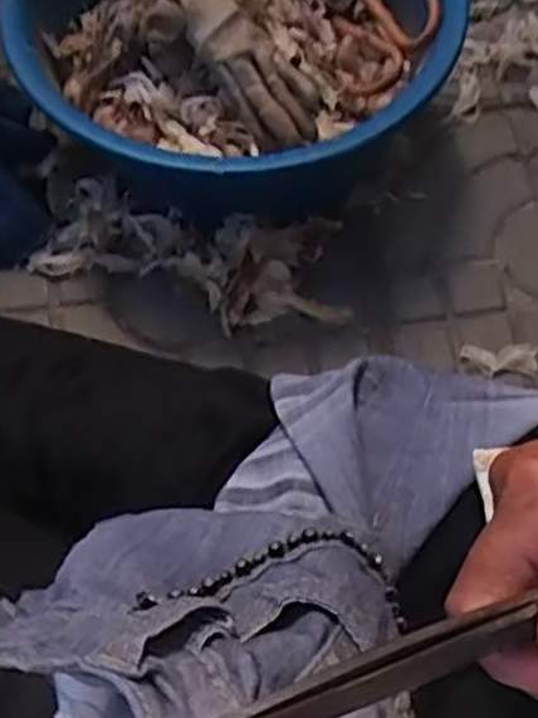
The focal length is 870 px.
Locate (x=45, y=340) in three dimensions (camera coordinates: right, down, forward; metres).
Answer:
(-0.139, -0.011, 0.551)

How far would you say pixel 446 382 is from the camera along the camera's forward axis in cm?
41.9

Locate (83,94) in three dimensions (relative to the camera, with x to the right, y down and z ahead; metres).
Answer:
(-0.141, -0.201, 0.683)

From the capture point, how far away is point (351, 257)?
705 millimetres

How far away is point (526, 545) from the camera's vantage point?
23.8 cm

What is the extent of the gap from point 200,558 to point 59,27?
1.736 feet

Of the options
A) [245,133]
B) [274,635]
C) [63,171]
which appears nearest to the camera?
[274,635]

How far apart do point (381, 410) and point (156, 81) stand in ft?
1.291

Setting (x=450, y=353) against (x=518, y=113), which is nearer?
(x=450, y=353)

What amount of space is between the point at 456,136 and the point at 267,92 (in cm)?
20.2

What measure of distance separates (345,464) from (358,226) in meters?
0.374

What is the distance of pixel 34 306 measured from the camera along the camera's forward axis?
27.62 inches

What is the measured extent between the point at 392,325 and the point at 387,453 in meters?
0.303

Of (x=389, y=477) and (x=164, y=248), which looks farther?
(x=164, y=248)

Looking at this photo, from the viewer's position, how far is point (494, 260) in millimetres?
703

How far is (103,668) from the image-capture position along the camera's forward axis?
0.218 meters

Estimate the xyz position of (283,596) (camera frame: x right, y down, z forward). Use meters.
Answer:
(0.004, 0.072, 0.262)

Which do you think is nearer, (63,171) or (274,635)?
(274,635)

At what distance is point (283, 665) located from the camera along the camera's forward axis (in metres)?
0.245

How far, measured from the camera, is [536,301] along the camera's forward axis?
67.8cm

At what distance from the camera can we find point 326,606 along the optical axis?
0.854 feet

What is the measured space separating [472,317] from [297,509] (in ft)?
1.162

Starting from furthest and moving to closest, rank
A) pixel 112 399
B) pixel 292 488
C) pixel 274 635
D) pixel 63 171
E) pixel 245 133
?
pixel 63 171
pixel 245 133
pixel 112 399
pixel 292 488
pixel 274 635
